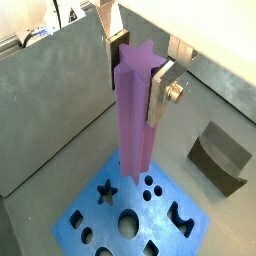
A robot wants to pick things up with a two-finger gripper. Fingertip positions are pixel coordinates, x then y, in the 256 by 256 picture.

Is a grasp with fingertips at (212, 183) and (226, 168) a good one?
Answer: Yes

